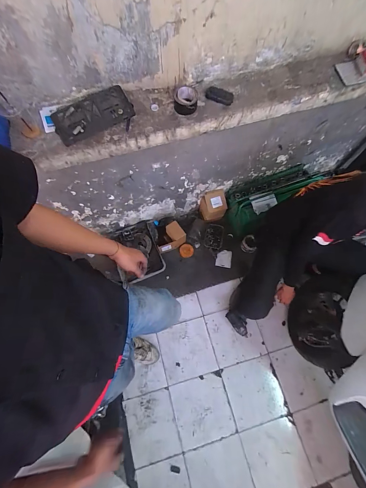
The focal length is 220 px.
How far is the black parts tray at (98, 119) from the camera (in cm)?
84.1
